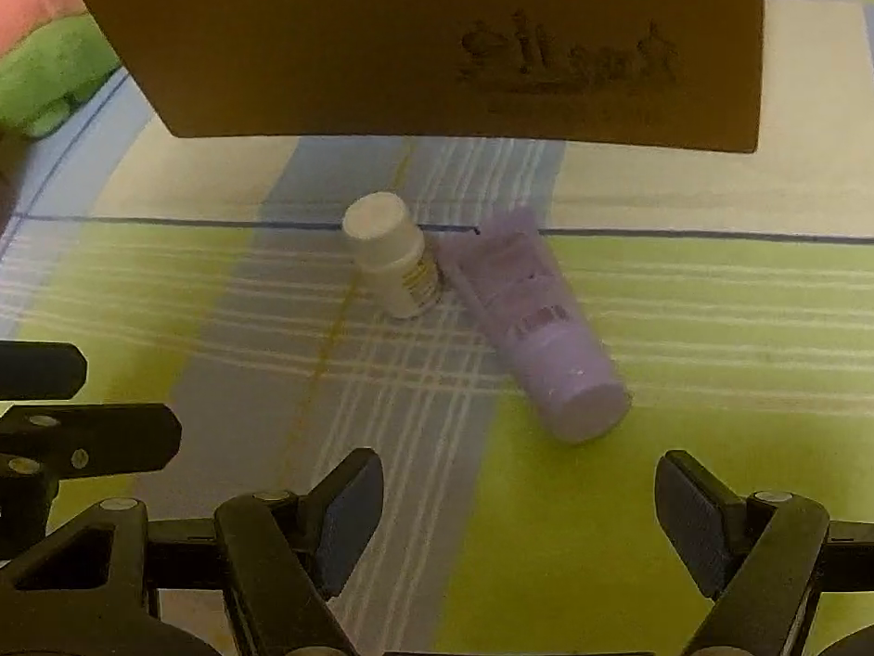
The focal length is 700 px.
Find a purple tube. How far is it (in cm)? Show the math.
Location: (501, 269)
Edges: (496, 349), (578, 305)
Size in pixels = √((578 − 496)² + (349 − 305)²) = 93 px
True size ≈ 3.1 cm
Distance from the camera = focal length × true size ÷ size in pixels = 700 × 3.1 ÷ 93 = 23.3 cm
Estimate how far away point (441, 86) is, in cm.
30.1
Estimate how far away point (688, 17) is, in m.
0.237
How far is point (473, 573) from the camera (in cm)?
20.9
